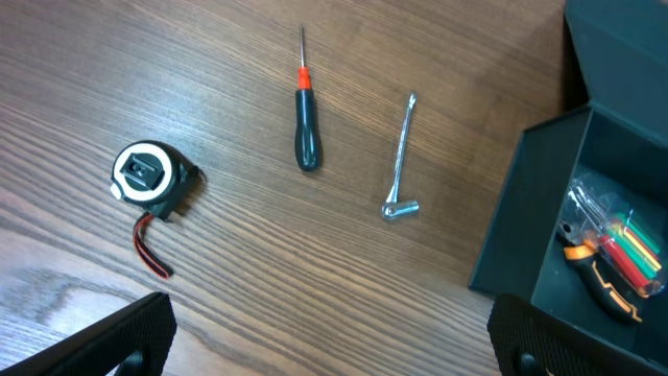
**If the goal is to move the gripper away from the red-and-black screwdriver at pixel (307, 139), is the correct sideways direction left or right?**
right

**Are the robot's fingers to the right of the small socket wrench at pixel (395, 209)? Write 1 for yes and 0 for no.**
0

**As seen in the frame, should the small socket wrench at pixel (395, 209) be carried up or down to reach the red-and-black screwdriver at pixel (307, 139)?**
up

